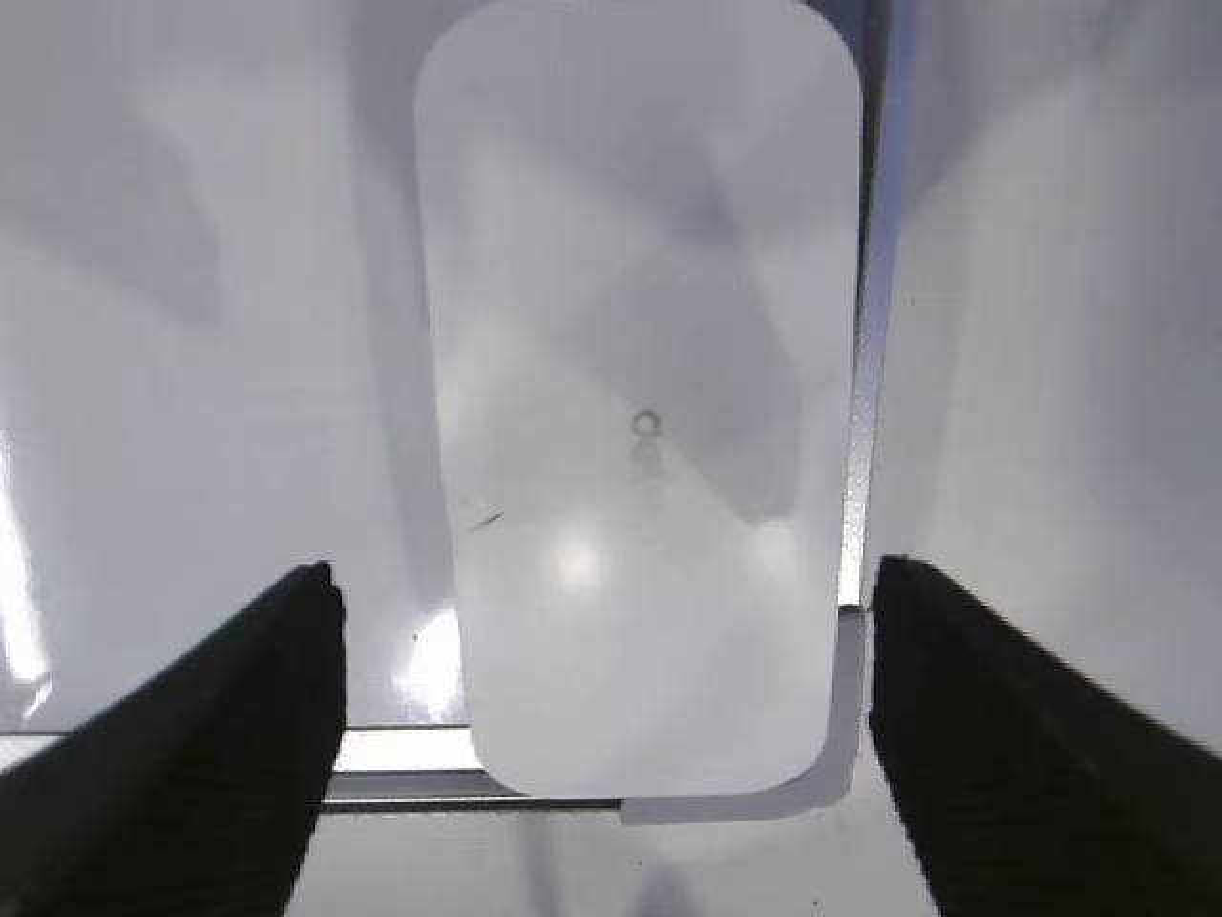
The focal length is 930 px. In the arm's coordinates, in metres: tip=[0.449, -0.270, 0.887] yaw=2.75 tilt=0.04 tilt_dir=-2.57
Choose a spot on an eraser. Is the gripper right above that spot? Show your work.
Eraser: at (640, 392)
Spot straight below the gripper: (600, 529)
Offset right in the image ≈ 0.006 m
Offset up in the image ≈ 0.022 m
Image right, in the arm's axes = (cos(yaw), sin(yaw)) = (cos(2.75), sin(2.75)) = (-0.924, 0.382)
Image up, in the arm's axes = (-sin(yaw), cos(yaw)) = (-0.382, -0.924)
Move = offset right × image right + offset up × image up = 0.006 × (-0.924, 0.382) + 0.022 × (-0.382, -0.924) = (-0.014, -0.018) m
Goal = tip + move = (0.449, -0.270) + (-0.014, -0.018) = (0.435, -0.288) m
Distance to move = √((-0.014)² + (-0.018)²) = 0.023 m
Lined up (within 0.02 m)? 0.023 ≥ 0.02, so no
